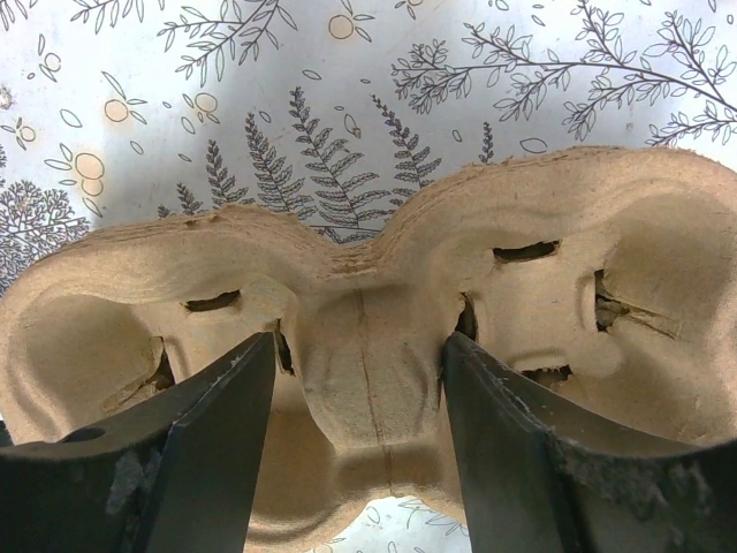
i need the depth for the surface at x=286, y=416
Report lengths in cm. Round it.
Roughly 16 cm.

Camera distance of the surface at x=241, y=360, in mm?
Estimated at 117 mm.

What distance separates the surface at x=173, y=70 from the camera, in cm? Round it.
18 cm from the camera.

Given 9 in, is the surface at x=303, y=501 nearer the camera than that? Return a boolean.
true

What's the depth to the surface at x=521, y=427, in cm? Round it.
About 8 cm.

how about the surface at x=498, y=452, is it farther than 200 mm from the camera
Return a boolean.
false

